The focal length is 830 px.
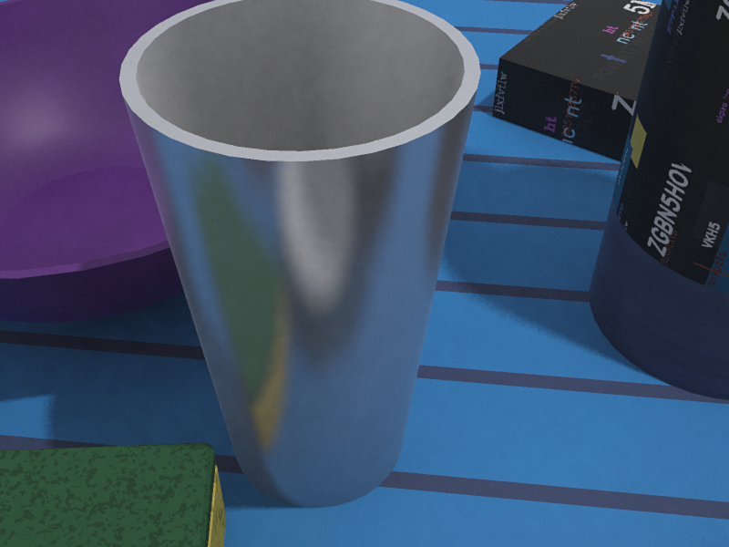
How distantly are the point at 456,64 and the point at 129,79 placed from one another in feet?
0.206

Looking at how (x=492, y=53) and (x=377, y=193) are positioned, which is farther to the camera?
(x=492, y=53)

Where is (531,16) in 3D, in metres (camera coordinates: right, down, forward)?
(0.088, -0.135, 0.440)

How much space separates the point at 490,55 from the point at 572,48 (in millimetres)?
64

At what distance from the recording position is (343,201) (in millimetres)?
142

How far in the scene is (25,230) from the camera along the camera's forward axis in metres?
0.296

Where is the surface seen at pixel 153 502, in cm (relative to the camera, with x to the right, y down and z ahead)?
(-4.6, 5.0, 18.3)

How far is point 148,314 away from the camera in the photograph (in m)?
0.271

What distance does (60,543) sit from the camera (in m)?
0.176

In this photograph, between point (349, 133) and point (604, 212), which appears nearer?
point (349, 133)

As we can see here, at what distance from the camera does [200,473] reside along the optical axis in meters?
0.189

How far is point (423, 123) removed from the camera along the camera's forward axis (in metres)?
0.143

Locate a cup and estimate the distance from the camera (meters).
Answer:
[309, 227], 0.145 meters

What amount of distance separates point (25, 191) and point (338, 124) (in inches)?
6.51

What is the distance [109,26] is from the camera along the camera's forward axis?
0.332 meters

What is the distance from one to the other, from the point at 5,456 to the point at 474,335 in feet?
0.461

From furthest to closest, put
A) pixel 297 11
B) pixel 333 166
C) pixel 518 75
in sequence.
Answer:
pixel 518 75
pixel 297 11
pixel 333 166

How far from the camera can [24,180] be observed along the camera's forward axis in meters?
0.317
